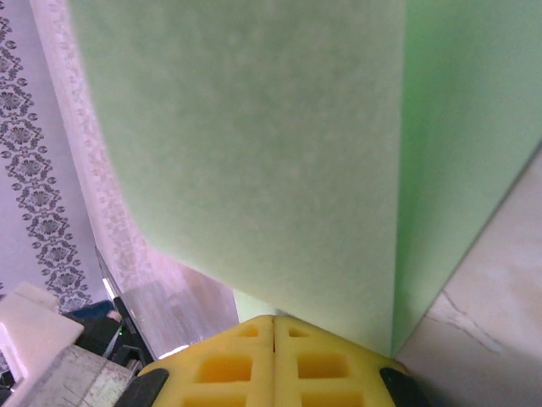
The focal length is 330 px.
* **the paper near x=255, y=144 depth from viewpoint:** 2.5 inches
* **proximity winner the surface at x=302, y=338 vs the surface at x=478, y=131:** The surface at x=478, y=131
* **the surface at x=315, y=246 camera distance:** 2.7 inches
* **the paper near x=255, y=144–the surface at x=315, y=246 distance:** 0.9 inches
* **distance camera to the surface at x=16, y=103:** 22.7 inches
